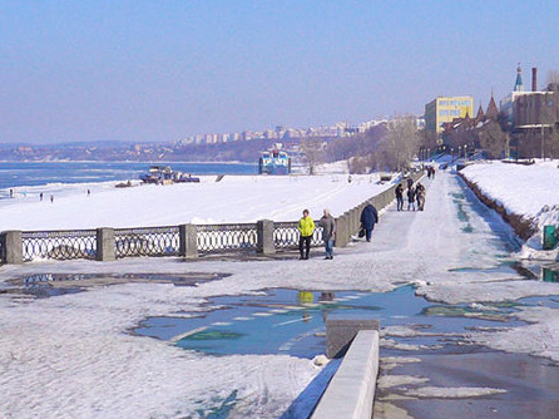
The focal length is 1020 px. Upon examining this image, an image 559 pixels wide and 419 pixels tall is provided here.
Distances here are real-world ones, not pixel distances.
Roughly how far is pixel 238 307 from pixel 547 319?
19.7 feet

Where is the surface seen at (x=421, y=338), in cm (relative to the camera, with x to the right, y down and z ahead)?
(227, 205, 1620)

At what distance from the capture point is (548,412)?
36.1 feet

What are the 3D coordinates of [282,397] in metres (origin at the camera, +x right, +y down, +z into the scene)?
(0.04, 2.22, 12.09)

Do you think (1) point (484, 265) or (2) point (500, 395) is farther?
(1) point (484, 265)

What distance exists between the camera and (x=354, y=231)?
40245 mm

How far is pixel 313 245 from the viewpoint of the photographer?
34.7 meters

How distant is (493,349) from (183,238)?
57.5 feet

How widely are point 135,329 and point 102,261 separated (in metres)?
13.4

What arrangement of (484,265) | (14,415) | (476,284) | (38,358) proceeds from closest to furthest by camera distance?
1. (14,415)
2. (38,358)
3. (476,284)
4. (484,265)

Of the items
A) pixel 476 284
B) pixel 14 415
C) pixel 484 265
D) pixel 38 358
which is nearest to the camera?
pixel 14 415

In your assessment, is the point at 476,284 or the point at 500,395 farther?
the point at 476,284

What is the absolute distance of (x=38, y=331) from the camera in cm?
1760

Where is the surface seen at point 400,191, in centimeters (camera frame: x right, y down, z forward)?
(655, -97, 5518)

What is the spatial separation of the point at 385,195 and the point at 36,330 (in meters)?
46.2

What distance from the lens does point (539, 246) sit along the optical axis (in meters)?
32.0

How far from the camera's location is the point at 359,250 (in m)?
33.1

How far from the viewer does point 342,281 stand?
24315mm

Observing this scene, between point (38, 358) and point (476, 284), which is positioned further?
point (476, 284)

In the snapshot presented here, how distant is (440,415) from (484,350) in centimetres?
430

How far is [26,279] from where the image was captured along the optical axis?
26392mm

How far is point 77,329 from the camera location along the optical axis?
17827mm

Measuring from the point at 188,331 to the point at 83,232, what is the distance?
15.8 meters
